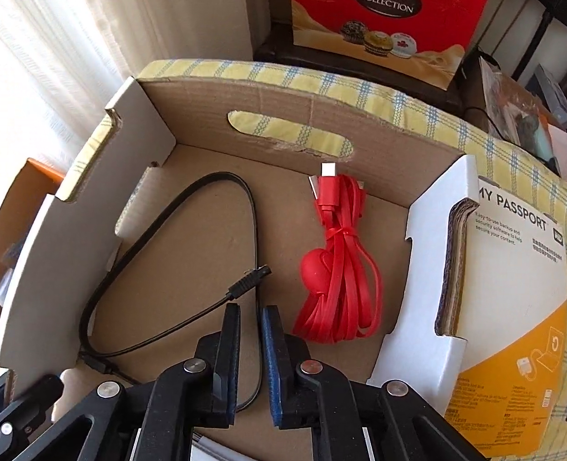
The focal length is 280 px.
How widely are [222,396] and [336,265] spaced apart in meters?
0.075

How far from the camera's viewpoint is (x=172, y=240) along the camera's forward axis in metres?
0.152

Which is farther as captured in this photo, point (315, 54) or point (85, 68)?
point (315, 54)

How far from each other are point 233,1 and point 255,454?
49.6cm

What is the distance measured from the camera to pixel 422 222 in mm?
132

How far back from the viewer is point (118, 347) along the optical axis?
0.130m

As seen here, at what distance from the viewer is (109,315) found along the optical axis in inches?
5.36

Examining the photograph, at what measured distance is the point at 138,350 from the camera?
130 millimetres

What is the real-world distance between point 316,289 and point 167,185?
111 millimetres

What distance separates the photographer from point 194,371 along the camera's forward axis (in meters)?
0.071

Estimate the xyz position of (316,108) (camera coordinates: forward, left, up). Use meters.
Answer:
(0.117, -0.016, 0.055)

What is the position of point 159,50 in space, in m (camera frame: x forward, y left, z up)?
(0.253, 0.136, 0.212)

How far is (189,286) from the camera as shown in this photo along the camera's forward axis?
0.143 m

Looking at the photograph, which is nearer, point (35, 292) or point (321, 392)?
point (321, 392)

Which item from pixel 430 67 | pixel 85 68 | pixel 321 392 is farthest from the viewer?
pixel 430 67

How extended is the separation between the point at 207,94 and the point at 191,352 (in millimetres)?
134

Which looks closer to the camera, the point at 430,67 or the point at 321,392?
the point at 321,392

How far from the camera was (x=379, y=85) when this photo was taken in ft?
0.640

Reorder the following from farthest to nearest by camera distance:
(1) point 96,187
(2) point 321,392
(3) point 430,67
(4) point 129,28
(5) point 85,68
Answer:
1. (3) point 430,67
2. (5) point 85,68
3. (4) point 129,28
4. (1) point 96,187
5. (2) point 321,392

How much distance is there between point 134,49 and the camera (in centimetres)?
21.8

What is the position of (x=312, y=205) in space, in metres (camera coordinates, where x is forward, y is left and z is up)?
(0.158, -0.017, 0.014)

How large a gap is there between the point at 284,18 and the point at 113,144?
564 mm

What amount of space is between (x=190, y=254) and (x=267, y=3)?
561 mm
